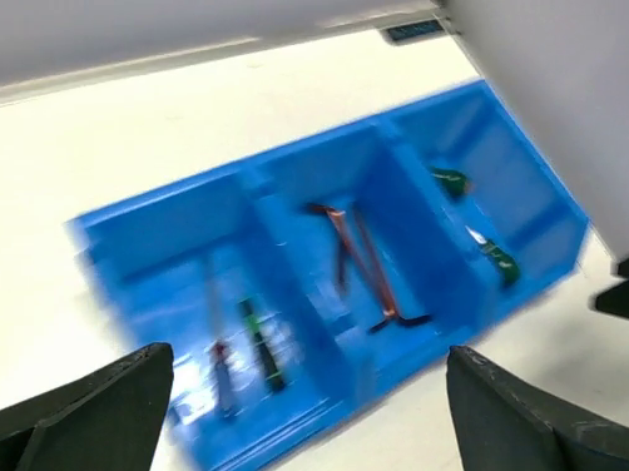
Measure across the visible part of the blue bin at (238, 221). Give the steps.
Real size ≈ 24.1 cm
Opposite edges: (281, 147), (408, 376)
Size in pixels = √((408 - 281)² + (376 - 147)²) = 262 px
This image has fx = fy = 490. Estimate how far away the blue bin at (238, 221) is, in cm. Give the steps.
Distance = focal length × real size / size in pixels = 490 × 24.1 / 262 = 45.1 cm
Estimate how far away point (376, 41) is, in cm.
68.5
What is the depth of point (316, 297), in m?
0.40
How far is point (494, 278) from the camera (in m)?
0.45
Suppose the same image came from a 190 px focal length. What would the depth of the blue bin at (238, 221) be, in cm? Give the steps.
Distance = focal length × real size / size in pixels = 190 × 24.1 / 262 = 17.5 cm
